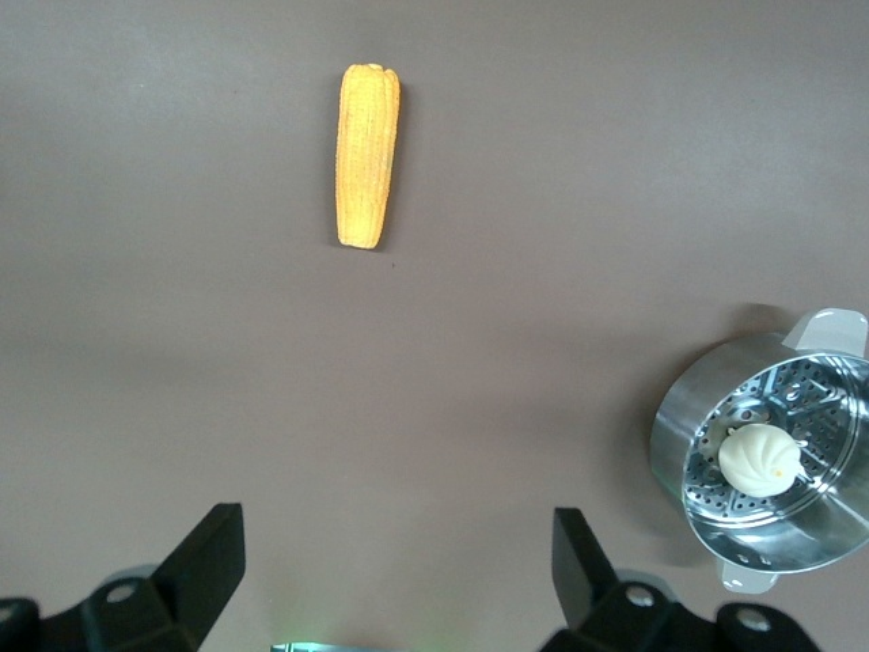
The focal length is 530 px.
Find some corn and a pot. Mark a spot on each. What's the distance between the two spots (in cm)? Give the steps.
Corn: at (370, 87), depth ≈ 43.5 cm
Pot: at (801, 381), depth ≈ 56.3 cm
Offset across the image ≈ 51.8 cm
Depth offset = 56.3 - 43.5 = 12.8 cm
Straight-line distance = √(offset across the image² + depth offset²) = √(51.8² + 12.8²) = 53.4 cm
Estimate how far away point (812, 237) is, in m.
0.530
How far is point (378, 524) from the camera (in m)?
0.595
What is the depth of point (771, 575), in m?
0.564
